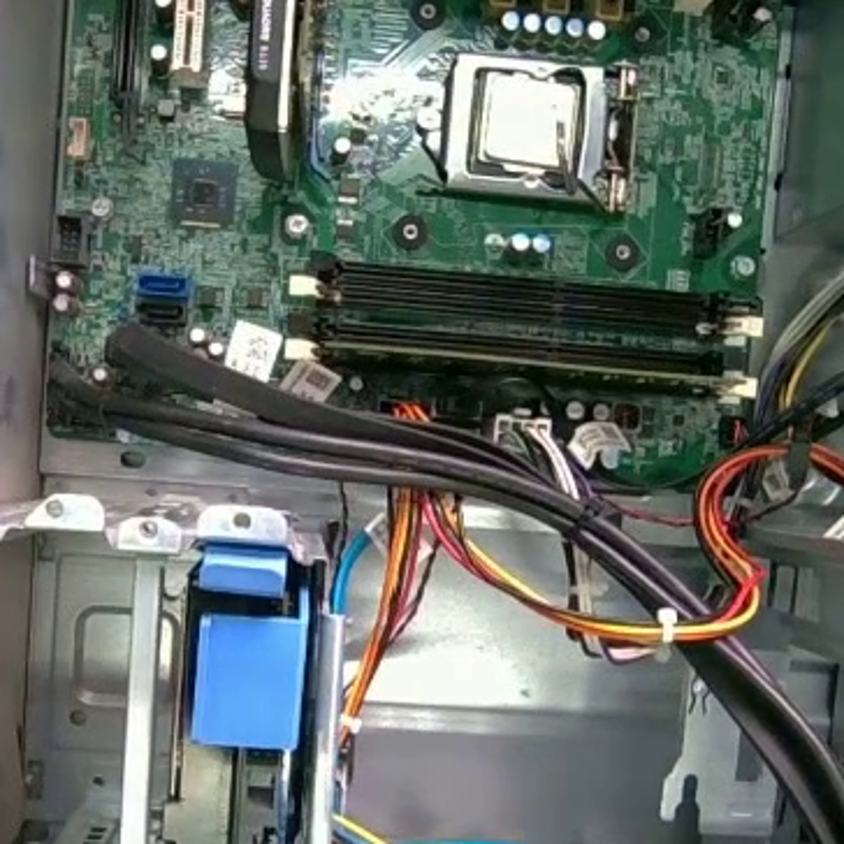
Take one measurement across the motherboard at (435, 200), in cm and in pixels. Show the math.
True span ≈ 24.5 cm
Endpoints: (59, 174), (765, 224)
Apparent span = √((765 - 59)² + (224 - 174)²) = 708 px
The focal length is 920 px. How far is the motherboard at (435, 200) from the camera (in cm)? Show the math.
Distance = focal length × true span / apparent span = 920 × 24.5 / 708 = 31.8 cm
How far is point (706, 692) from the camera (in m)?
0.287
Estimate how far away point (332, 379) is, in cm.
25.7
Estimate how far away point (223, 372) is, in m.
0.247
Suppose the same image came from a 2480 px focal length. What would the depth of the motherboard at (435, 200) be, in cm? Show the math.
Distance = focal length × true span / apparent span = 2480 × 24.5 / 708 = 85.8 cm
